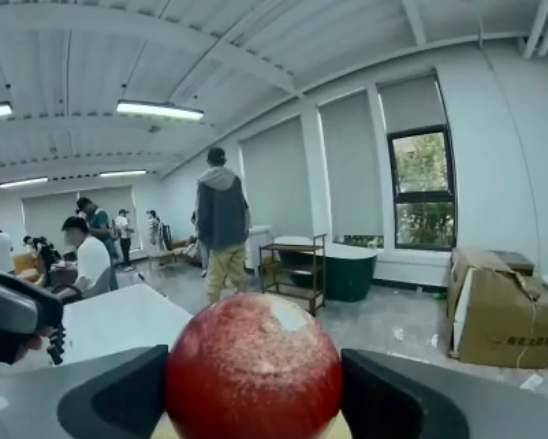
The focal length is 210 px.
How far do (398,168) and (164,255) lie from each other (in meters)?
4.629

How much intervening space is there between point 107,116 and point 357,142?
3.629 metres

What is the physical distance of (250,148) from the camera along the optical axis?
12.586 ft

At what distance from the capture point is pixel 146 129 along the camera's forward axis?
9.613ft

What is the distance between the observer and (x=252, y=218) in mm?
3967

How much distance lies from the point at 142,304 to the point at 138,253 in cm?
488.2

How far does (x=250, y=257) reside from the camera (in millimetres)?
3470

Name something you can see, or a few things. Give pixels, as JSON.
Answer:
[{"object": "apple", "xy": [254, 382]}]

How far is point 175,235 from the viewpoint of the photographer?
5.701 metres

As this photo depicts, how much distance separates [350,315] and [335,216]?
4.927 ft

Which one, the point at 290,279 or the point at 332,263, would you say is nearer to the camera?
the point at 332,263

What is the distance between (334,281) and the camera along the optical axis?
2.130 m

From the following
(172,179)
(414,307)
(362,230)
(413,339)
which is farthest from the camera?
(172,179)

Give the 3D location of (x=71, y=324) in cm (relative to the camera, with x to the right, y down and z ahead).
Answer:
(-138.7, 68.2, 90.9)

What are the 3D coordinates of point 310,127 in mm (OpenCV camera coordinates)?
(546, -1341, 2946)

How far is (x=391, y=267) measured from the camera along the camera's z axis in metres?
2.352

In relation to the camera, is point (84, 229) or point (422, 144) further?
point (422, 144)

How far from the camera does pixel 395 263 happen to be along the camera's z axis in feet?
7.615
